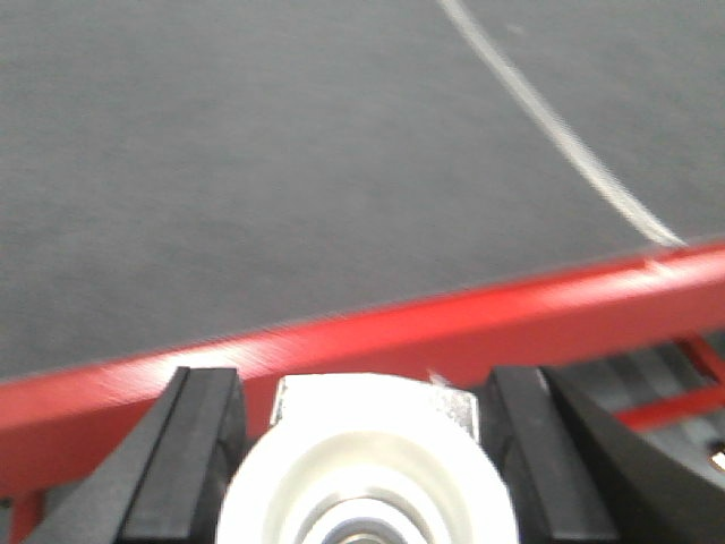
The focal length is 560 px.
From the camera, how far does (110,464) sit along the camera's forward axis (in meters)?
0.084

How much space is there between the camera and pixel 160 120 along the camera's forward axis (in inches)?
23.21

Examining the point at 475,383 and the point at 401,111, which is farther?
the point at 401,111

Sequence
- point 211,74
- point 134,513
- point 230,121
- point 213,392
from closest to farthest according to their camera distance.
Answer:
point 134,513 < point 213,392 < point 230,121 < point 211,74

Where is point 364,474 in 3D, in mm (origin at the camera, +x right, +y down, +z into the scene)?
(0, 37, 93)

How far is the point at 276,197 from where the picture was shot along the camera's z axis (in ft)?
1.731

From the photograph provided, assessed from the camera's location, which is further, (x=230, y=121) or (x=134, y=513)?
(x=230, y=121)

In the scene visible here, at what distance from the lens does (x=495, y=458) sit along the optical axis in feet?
0.321

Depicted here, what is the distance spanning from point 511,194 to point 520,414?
46.4 centimetres

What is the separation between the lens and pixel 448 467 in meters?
0.086

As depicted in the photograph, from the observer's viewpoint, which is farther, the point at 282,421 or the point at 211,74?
the point at 211,74

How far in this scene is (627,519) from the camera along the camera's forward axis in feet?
0.244

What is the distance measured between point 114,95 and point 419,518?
2.136ft

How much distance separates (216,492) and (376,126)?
57.0 cm

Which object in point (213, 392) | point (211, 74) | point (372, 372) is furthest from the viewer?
point (211, 74)

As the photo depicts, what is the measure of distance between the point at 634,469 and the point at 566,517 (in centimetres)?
1.2

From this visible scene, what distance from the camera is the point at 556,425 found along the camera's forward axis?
0.094m

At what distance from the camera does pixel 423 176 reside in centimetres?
54.2

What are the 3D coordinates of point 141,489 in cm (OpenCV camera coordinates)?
(-3.1, 3.3, 8.0)

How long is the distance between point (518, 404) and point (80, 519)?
0.225ft

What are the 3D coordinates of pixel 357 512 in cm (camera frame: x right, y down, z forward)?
(-0.1, 4.1, 9.0)

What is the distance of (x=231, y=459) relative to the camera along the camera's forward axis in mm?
98

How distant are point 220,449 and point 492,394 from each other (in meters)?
0.049
